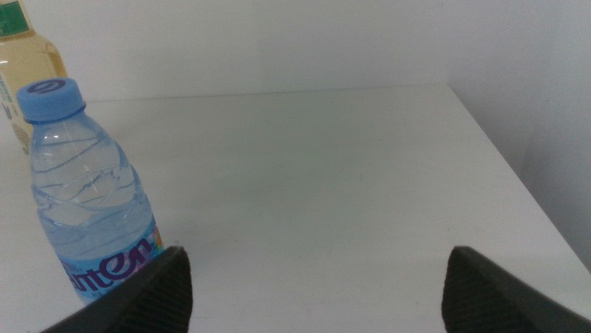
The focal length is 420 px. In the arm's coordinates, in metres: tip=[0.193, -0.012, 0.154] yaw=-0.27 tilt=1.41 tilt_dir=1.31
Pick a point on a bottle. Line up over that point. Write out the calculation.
Bottle: at (95, 214)
Spot straight below the gripper: below the picture
Gap right in the picture ≈ -0.130 m
Gap up in the picture ≈ 0.116 m
Picture right, in the arm's axes = (cos(yaw), sin(yaw)) = (cos(-0.27), sin(-0.27)) = (0.964, -0.267)
Picture up, in the arm's axes = (-sin(yaw), cos(yaw)) = (0.267, 0.964)
Move = gap right * picture right + gap up * picture up = -0.130 * (0.964, -0.267) + 0.116 * (0.267, 0.964) = (-0.094, 0.147) m
Target = tip + move = (0.193, -0.012) + (-0.094, 0.147) = (0.099, 0.135) m
Distance to move = sqrt((-0.094)^2 + 0.147^2) = 0.174 m
Lined up before the move (within 0.02 m)? 0.174 >= 0.02, so no
